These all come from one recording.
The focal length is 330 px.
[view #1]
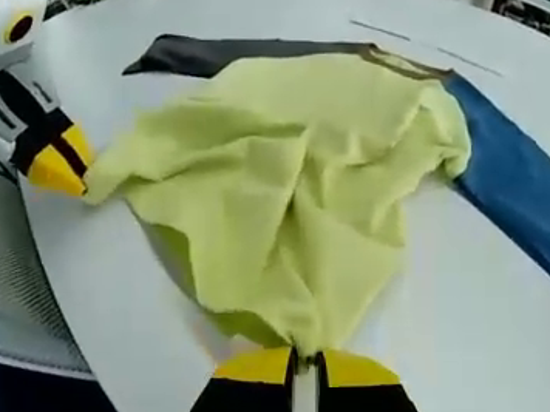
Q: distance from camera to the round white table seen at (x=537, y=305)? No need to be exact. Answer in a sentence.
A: In this image, the depth of the round white table seen at (x=537, y=305) is roughly 142 millimetres.
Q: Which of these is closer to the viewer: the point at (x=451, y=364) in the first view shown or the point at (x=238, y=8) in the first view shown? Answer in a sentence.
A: Of the point at (x=451, y=364) in the first view shown and the point at (x=238, y=8) in the first view shown, nearest the camera position is the point at (x=451, y=364) in the first view shown.
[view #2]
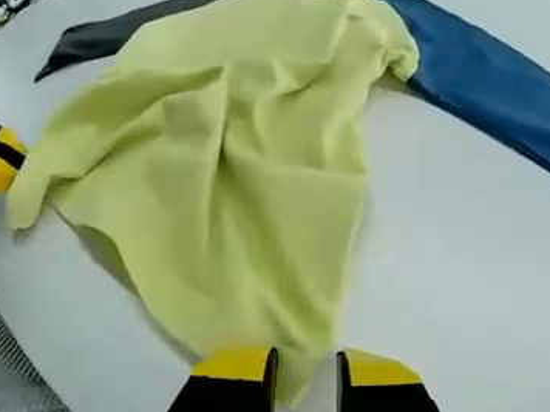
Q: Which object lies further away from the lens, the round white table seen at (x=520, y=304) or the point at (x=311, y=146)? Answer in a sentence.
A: Of the round white table seen at (x=520, y=304) and the point at (x=311, y=146), the one with the larger depth is the point at (x=311, y=146).
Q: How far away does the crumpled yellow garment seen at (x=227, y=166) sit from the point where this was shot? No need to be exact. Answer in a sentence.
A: Judging by eye, the crumpled yellow garment seen at (x=227, y=166) is 167 millimetres from the camera.
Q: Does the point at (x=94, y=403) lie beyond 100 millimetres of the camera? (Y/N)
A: Y.
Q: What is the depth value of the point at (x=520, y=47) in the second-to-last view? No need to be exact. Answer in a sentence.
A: The camera sees the point at (x=520, y=47) in the second-to-last view at a depth of 474 millimetres.
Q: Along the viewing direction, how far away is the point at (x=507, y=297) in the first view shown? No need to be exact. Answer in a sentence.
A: The depth of the point at (x=507, y=297) in the first view shown is 151 millimetres.
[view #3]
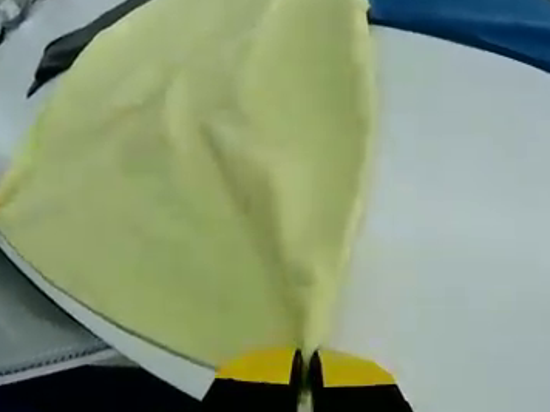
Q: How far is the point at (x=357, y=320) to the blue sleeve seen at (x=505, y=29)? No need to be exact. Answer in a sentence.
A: The distance from the point at (x=357, y=320) to the blue sleeve seen at (x=505, y=29) is 199 millimetres.
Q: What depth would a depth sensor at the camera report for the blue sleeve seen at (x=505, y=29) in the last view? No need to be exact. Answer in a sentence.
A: The blue sleeve seen at (x=505, y=29) in the last view appears at a camera distance of 148 millimetres.
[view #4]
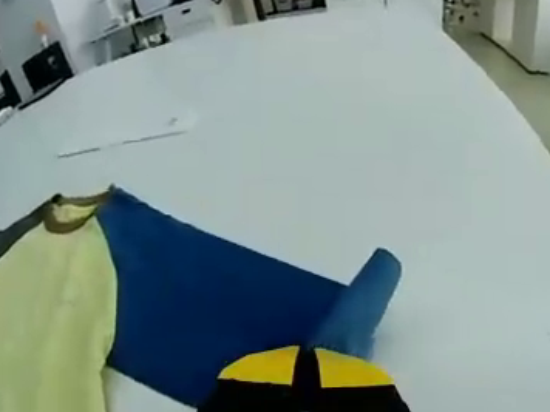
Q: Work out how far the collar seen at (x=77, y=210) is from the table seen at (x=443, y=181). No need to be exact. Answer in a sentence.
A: The segment joining the collar seen at (x=77, y=210) and the table seen at (x=443, y=181) has a length of 407 millimetres.
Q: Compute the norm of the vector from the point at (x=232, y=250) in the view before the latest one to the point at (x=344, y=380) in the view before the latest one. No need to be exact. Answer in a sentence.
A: Measured in 3D, the distance from the point at (x=232, y=250) in the view before the latest one to the point at (x=344, y=380) in the view before the latest one is 81 millimetres.
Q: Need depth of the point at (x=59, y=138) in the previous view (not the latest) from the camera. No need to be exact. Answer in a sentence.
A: The depth at the point at (x=59, y=138) in the previous view (not the latest) is 242 millimetres.
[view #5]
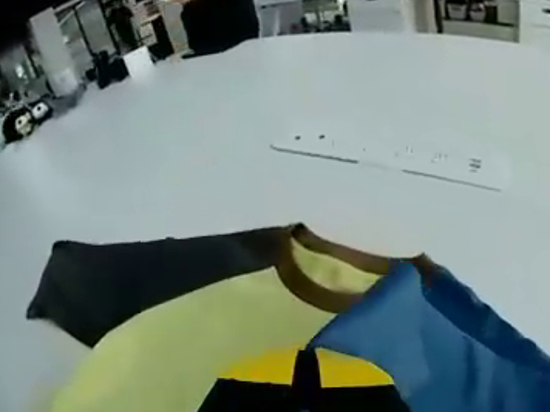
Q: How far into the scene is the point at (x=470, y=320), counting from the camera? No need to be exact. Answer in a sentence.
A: In this image, the depth of the point at (x=470, y=320) is roughly 190 millimetres.
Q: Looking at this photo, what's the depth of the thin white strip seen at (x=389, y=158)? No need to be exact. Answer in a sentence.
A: The z-distance from the camera to the thin white strip seen at (x=389, y=158) is 356 millimetres.
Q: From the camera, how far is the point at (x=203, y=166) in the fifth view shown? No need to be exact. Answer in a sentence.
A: The range from the camera to the point at (x=203, y=166) in the fifth view shown is 451 millimetres.
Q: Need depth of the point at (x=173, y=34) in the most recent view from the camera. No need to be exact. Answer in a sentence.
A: In camera coordinates, the point at (x=173, y=34) in the most recent view has a depth of 2860 millimetres.
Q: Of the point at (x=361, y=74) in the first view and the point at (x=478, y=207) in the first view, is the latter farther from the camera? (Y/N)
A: N.
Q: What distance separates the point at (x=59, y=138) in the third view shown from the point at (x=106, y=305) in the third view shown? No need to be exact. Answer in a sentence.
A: The distance from the point at (x=59, y=138) in the third view shown to the point at (x=106, y=305) in the third view shown is 170 millimetres.
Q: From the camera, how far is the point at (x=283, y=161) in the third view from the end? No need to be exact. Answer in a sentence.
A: The depth at the point at (x=283, y=161) in the third view from the end is 155 millimetres.
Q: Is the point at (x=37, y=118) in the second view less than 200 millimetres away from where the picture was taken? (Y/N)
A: N.
